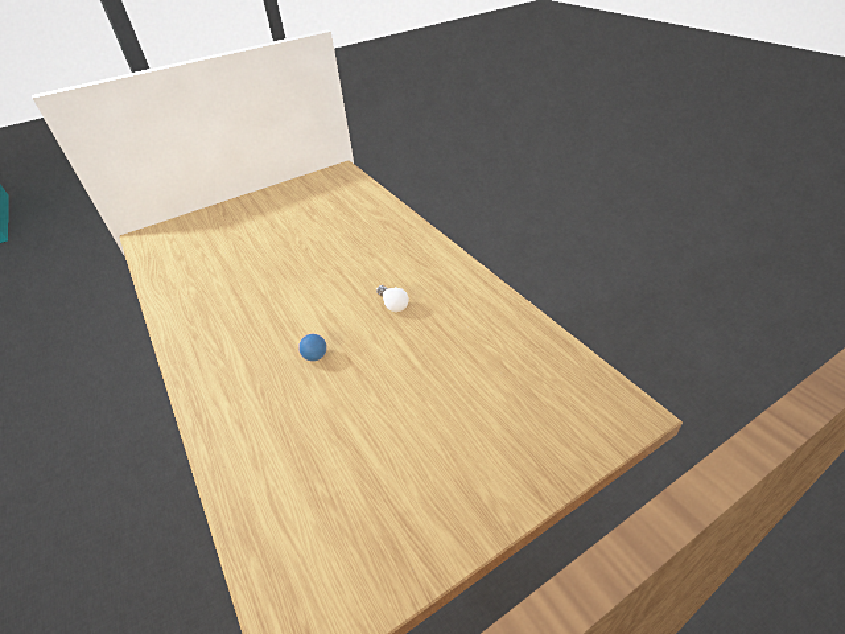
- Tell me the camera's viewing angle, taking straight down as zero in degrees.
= 47
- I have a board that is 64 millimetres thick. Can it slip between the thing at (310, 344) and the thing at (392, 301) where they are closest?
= Yes
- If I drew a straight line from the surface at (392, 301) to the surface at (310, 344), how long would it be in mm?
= 143
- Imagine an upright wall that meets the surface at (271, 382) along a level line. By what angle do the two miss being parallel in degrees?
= 90
